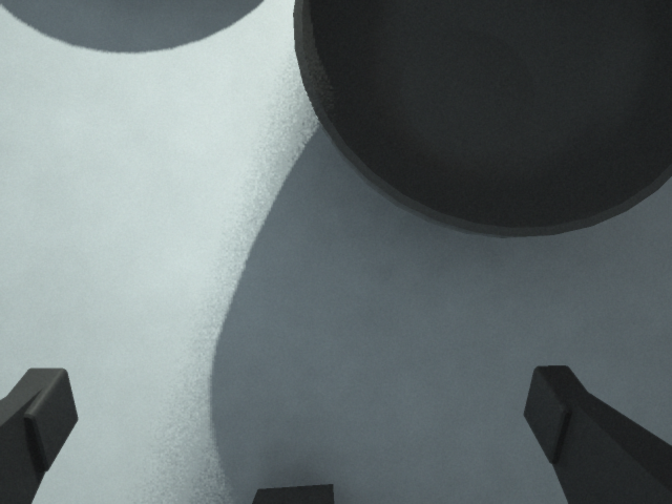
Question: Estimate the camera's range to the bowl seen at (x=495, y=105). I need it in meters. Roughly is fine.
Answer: 0.22 meters

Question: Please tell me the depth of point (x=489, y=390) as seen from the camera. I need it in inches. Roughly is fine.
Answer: 8 inches

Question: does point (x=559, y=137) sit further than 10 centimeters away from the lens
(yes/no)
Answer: yes

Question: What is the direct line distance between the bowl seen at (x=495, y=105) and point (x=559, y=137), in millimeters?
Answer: 31 millimeters

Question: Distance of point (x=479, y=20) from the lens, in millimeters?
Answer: 230 millimeters

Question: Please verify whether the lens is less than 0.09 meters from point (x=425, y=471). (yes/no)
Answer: no

